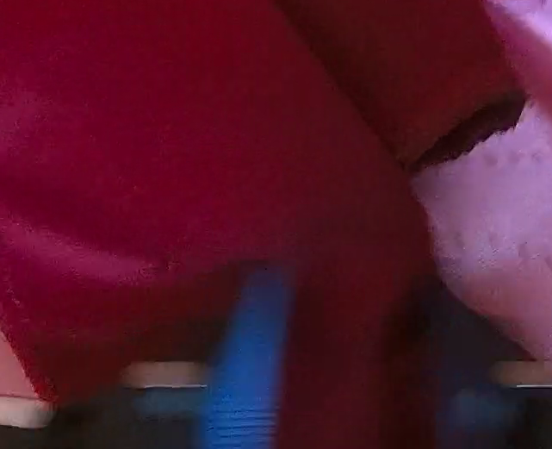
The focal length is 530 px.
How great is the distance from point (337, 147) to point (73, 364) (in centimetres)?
8.6

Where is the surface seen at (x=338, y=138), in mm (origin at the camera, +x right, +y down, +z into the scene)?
(15, -21, 127)

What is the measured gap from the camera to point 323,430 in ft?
0.341

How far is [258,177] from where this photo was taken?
0.126 m

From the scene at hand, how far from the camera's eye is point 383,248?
0.388 feet

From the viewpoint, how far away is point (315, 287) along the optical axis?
117 millimetres

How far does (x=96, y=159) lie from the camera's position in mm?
139

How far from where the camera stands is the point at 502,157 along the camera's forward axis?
0.459ft

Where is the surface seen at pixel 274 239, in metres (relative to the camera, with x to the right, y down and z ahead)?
(0.000, 0.003, 0.122)

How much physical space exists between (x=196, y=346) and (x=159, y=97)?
7.7cm

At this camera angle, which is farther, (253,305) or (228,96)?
(228,96)

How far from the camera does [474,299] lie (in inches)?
4.75

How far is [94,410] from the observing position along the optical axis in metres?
0.078

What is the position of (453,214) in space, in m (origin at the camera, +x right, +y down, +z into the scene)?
(0.046, -0.002, 0.134)

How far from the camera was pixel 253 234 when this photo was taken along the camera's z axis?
0.123 metres

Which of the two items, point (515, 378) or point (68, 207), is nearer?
point (515, 378)

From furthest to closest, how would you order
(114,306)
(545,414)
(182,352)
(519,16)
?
1. (519,16)
2. (114,306)
3. (182,352)
4. (545,414)

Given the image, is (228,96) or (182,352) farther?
(228,96)

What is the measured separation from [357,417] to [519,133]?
0.309 feet

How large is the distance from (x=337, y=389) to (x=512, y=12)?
0.483 feet

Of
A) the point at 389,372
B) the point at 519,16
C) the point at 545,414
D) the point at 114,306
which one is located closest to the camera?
the point at 545,414

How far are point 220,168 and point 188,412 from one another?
6.6 cm

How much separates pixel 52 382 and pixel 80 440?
0.056m
